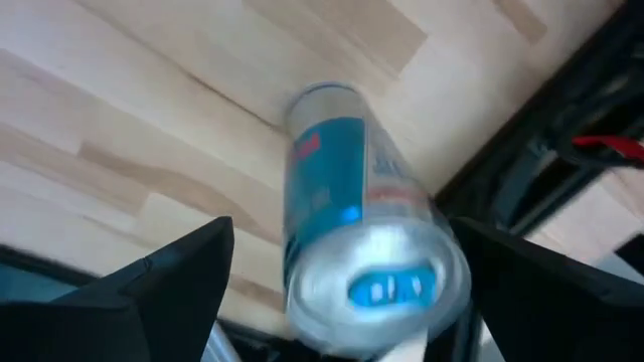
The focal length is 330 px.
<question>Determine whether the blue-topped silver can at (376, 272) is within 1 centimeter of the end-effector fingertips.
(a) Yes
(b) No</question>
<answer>(b) No</answer>
